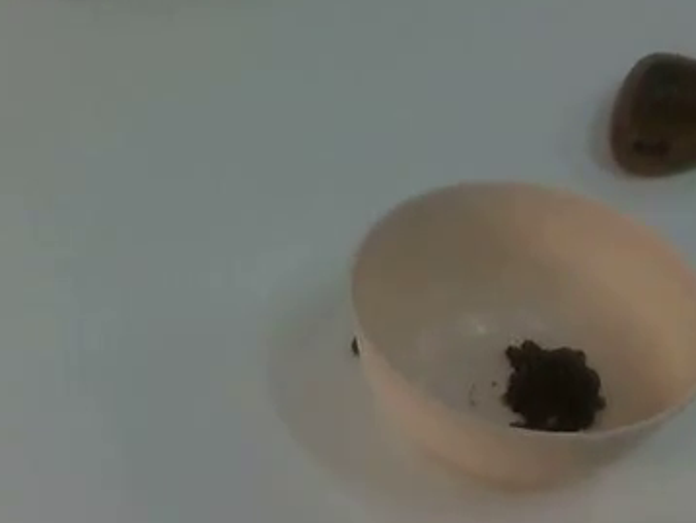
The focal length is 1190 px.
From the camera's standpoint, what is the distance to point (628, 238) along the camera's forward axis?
0.526m

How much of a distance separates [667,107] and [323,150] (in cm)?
18.6

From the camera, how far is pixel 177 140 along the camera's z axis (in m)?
0.652

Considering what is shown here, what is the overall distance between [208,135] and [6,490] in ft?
0.833

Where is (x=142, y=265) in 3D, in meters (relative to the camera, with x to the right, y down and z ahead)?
(-0.100, 0.002, 0.578)

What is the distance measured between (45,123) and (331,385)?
24.0cm

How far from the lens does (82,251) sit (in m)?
0.581

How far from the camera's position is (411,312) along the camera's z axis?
21.36 inches

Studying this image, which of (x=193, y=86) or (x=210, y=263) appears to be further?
(x=193, y=86)

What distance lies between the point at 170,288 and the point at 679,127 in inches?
11.36

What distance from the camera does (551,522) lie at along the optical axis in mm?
491

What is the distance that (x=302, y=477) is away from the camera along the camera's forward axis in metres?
0.495

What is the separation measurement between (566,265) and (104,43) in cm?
32.6

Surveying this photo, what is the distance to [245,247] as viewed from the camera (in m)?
0.594

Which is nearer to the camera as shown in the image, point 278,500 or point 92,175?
point 278,500

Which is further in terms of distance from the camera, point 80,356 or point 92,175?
point 92,175

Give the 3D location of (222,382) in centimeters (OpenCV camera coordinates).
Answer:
(-5.6, 5.4, 52.9)

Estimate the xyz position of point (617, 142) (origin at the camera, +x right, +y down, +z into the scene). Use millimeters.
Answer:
(142, -63, 655)

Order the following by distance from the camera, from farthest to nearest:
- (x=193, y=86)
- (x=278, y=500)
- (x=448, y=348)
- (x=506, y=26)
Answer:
(x=506, y=26), (x=193, y=86), (x=448, y=348), (x=278, y=500)

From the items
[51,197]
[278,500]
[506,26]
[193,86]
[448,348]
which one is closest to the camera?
[278,500]

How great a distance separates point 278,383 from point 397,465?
6.6cm

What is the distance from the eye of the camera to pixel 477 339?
55.4 centimetres

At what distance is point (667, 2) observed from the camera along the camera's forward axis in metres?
0.800
